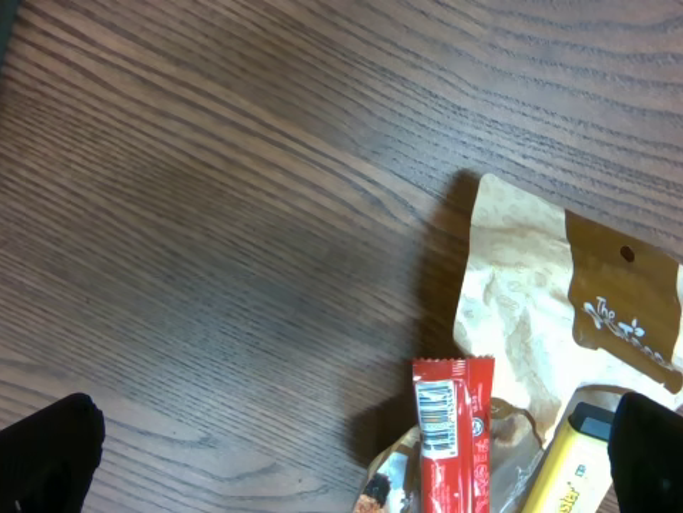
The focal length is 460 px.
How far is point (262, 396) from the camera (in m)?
0.237
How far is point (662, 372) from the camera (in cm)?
19.5
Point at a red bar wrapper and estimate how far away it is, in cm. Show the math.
Pixel: (453, 382)
Edges: (421, 435), (488, 435)
Apparent size = 488 - 421 = 67 px
Real size ≈ 2.8 cm
Distance = focal length * real size / apparent size = 460 * 2.8 / 67 = 19.2 cm
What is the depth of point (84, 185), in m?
0.210
